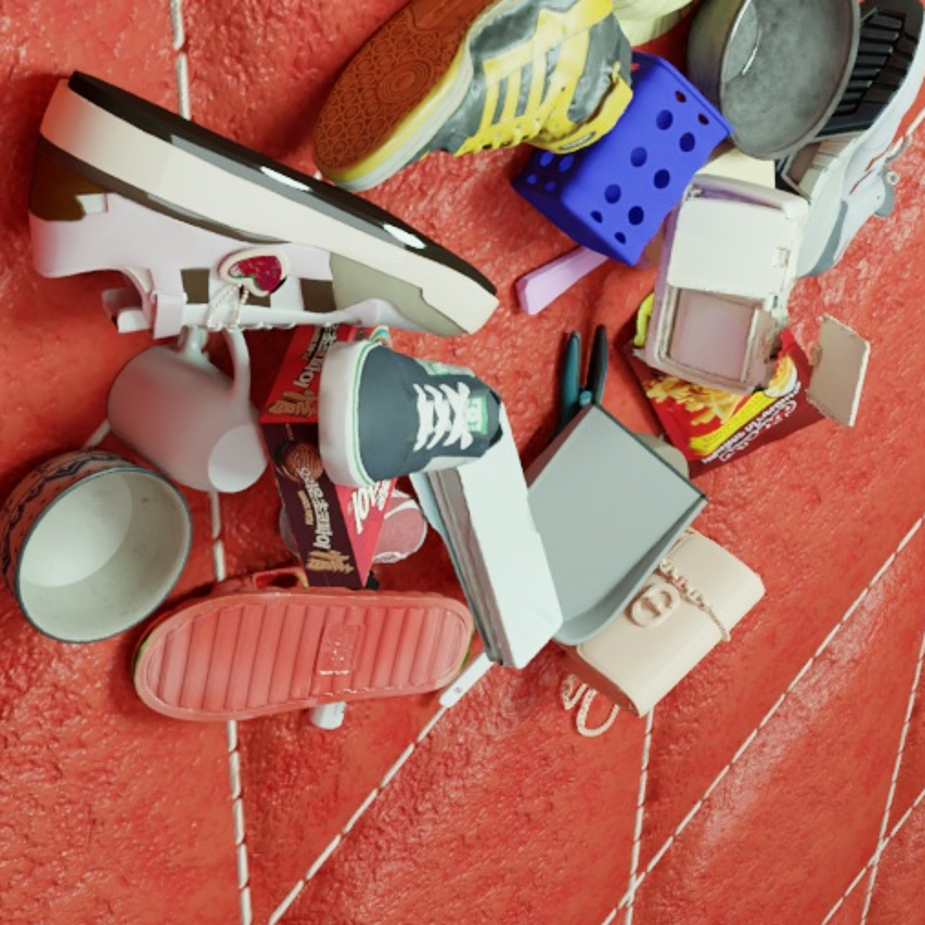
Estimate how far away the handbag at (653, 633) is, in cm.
143.6
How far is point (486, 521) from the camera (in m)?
1.157
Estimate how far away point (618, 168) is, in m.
1.083
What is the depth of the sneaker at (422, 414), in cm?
100.6
